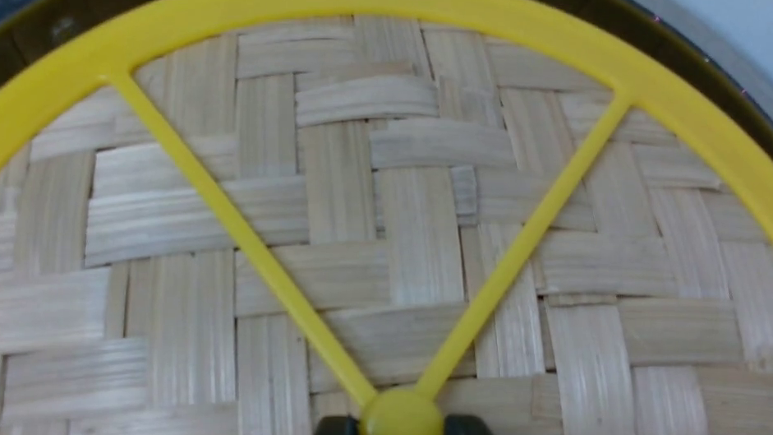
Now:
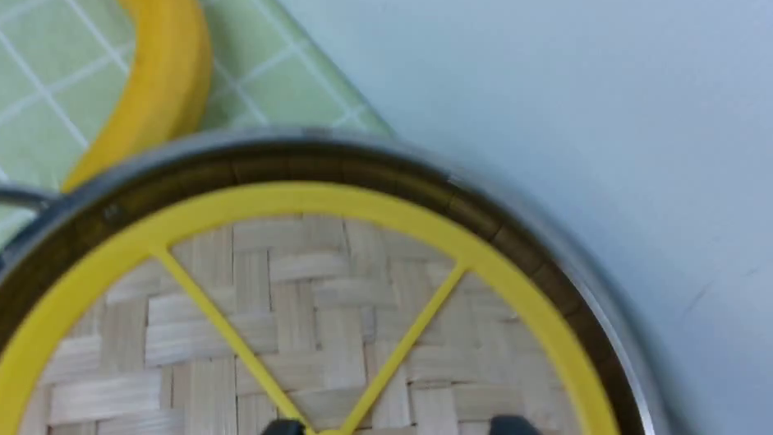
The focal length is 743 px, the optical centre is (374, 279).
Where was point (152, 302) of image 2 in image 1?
[101, 158]
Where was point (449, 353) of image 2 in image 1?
[609, 245]
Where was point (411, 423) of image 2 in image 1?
[547, 369]
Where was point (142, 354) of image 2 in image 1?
[81, 243]
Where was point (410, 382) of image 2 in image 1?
[543, 296]
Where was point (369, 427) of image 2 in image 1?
[471, 375]
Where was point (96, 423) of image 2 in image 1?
[3, 359]
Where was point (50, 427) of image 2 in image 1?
out of view
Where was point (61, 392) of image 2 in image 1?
out of view
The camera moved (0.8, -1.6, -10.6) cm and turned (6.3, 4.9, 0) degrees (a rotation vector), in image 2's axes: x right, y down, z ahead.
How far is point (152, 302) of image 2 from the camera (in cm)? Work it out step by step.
Match in image 1: (101, 158)
Lens distortion: small
Without the rotation = (101, 158) rotated by (-6.3, -4.9, 0) degrees = (30, 238)
Disparity in x = 30 − 152 = -122 px
Pixels from centre = 30 − 374 = -344 px
Depth = (focal length × move right − pixels from centre × move ahead) ÷ disparity = (743 × 0.8 − (-344) × (-10.6)) ÷ (-122) = (594.4 − 3646.4) ÷ (-122) = -3052 ÷ (-122) = 25.0 cm
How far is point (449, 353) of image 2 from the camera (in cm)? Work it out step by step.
Match in image 1: (609, 245)
Lens distortion: small
Without the rotation = (609, 245) rotated by (-6.3, -4.9, 0) degrees = (541, 327)
Disparity in x = 541 − 449 = 92 px
Pixels from centre = 541 − 374 = 167 px
Depth = (focal length × move right − pixels from centre × move ahead) ÷ disparity = (743 × 0.8 − 167 × (-10.6)) ÷ 92 = (594.4 − (-1770.2)) ÷ 92 = 2364.6 ÷ 92 = 25.7 cm
